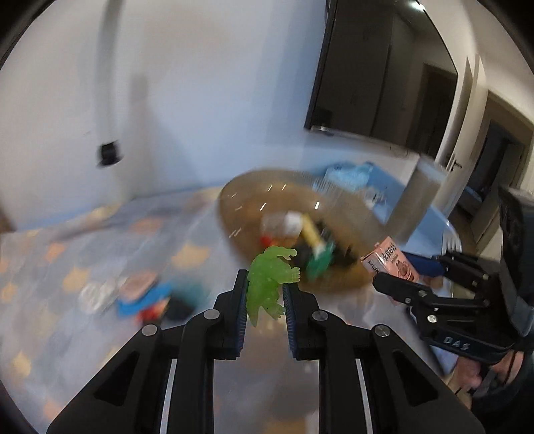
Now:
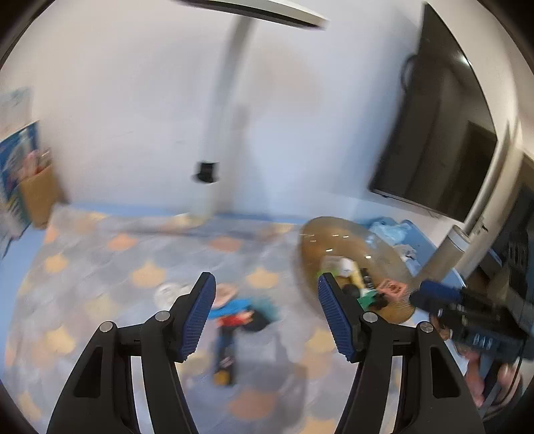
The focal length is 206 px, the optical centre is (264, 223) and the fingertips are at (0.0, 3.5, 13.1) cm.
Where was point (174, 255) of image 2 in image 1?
[95, 252]
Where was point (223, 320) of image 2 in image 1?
[143, 315]
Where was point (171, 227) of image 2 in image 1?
[89, 224]
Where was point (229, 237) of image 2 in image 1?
[150, 218]
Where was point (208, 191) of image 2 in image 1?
[113, 174]
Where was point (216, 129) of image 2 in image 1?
[104, 106]
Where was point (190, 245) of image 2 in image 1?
[108, 238]
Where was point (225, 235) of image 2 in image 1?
[145, 217]
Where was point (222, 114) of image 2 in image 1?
[109, 91]
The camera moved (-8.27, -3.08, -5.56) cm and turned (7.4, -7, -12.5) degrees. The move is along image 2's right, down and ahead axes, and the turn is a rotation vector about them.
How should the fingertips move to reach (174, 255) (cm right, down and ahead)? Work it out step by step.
In image 1: (95, 252)
Lens distortion: too large to triangulate
Estimated depth: about 30.7 cm
Right of the camera: about -14.5 cm
Down from the camera: about 5.1 cm
From the fingertips = (right, down, depth) - fingertips = (-14.5, 5.1, 30.7) - (0.0, 3.5, 13.1) = (-14.5, 1.6, 17.6) cm
If I closed now, would that point be between the fingertips? no
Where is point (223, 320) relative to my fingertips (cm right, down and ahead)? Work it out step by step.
In image 1: (143, 315)
Lens distortion: too large to triangulate
Estimated depth: about 24.2 cm
Right of the camera: about -5.3 cm
Down from the camera: about 12.6 cm
From the fingertips = (right, down, depth) - fingertips = (-5.3, 12.6, 24.2) - (0.0, 3.5, 13.1) = (-5.3, 9.1, 11.1) cm
If I closed now, would that point be between the fingertips? no
